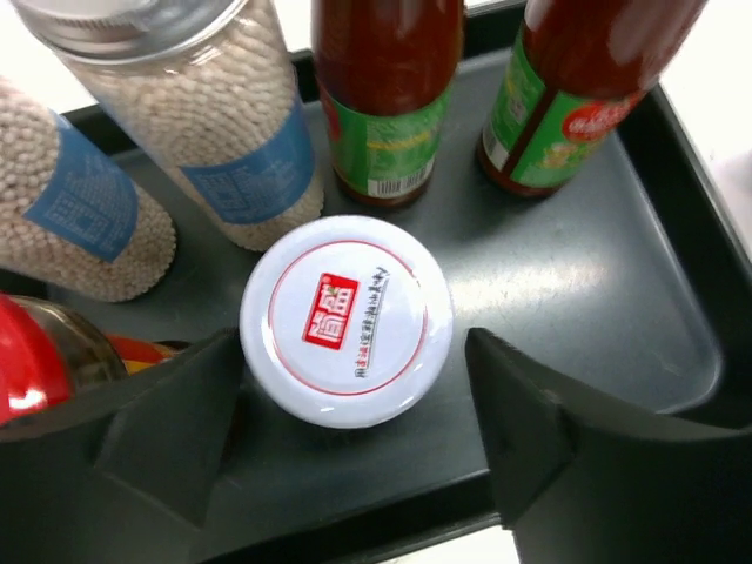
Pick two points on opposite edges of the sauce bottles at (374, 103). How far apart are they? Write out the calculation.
Real span ~ 4.6 cm
Edges: (322, 103), (447, 103)
Span in the image = 447 - 322 = 125 px
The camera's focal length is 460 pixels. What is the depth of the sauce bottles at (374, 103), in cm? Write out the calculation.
Distance from the camera = focal length * real span / span in the image = 460 * 4.6 / 125 = 16.9 cm
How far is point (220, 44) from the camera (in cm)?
10.9
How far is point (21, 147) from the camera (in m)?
0.133
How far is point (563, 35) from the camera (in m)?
0.146
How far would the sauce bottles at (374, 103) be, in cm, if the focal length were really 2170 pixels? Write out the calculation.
Distance from the camera = focal length * real span / span in the image = 2170 * 4.6 / 125 = 79.9 cm
